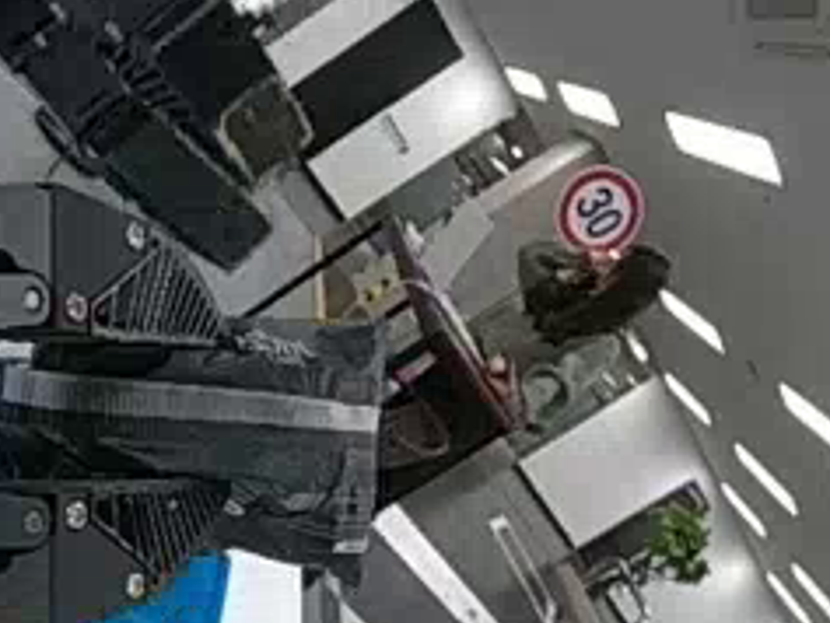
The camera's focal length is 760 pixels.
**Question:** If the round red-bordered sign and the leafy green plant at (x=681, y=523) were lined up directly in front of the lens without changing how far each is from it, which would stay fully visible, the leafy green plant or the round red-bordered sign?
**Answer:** the round red-bordered sign

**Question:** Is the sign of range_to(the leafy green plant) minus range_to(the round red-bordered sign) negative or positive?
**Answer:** positive

